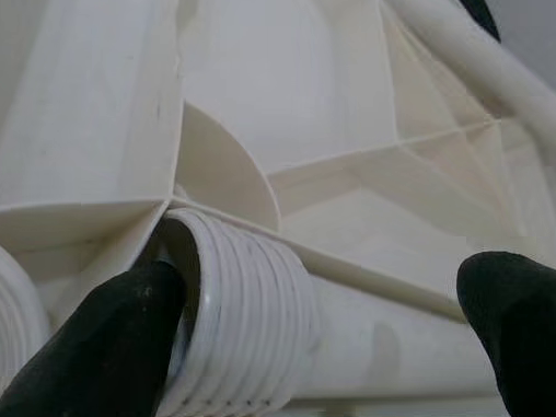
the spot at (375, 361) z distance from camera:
13.9 cm
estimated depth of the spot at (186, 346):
9.0 cm
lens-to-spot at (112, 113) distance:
16.1 cm
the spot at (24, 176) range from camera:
13.3 cm
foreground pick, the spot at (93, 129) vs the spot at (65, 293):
the spot at (65, 293)
